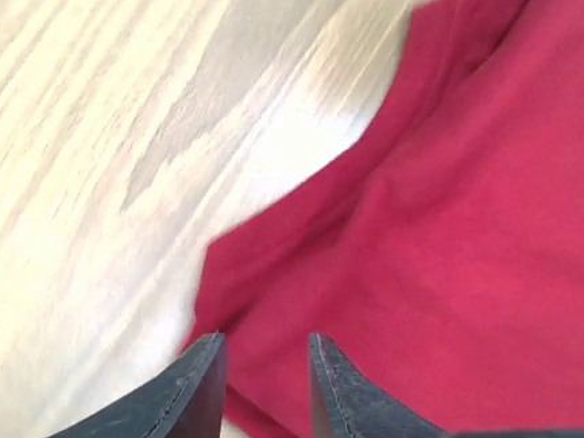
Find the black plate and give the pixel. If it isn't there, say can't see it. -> can't see it
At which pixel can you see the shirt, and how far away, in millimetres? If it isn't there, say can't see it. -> 499,225, 254 millimetres
